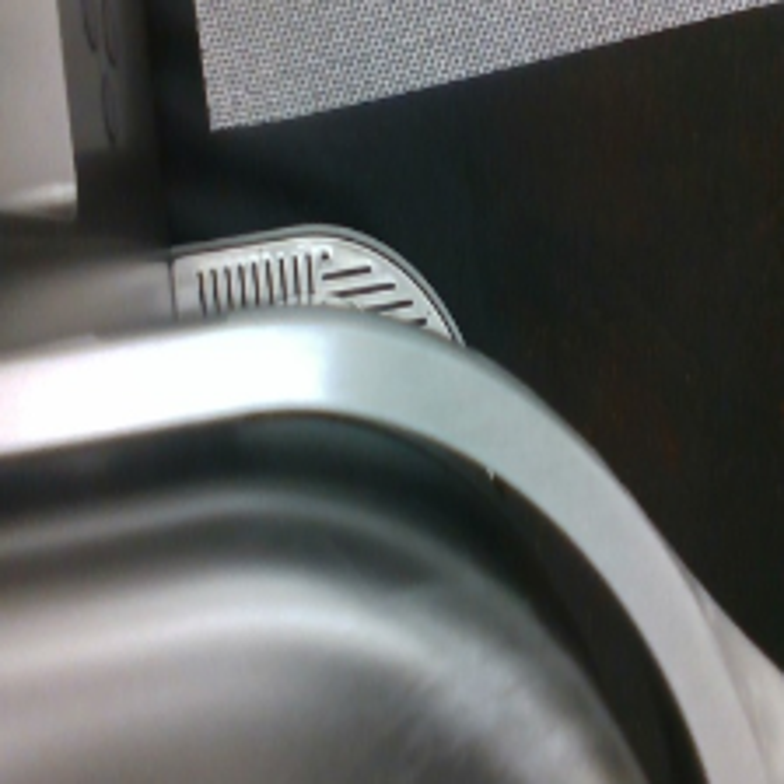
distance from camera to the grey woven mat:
37.7 cm
